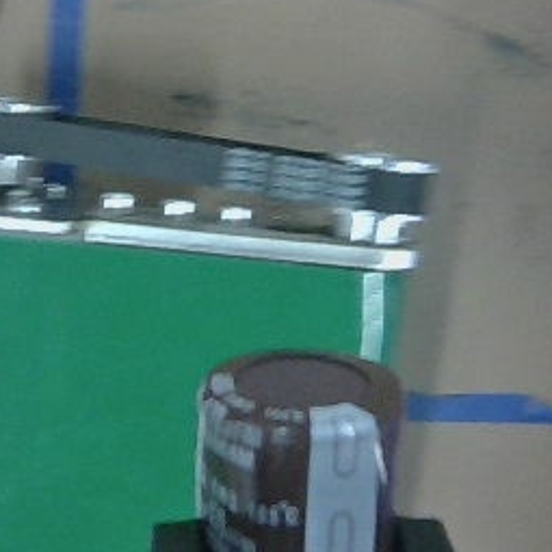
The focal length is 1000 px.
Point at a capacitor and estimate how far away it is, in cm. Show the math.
Location: (299, 427)
Opposite edges: (203, 538), (391, 546)
Span in pixels = sqrt((391 - 203)^2 + (546 - 538)^2) = 188 px
True span: about 2.5 cm
Depth = focal length * true span / span in pixels = 1000 * 2.5 / 188 = 13.3 cm
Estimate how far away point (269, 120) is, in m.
0.281
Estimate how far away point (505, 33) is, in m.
0.284
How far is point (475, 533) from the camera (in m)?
0.310
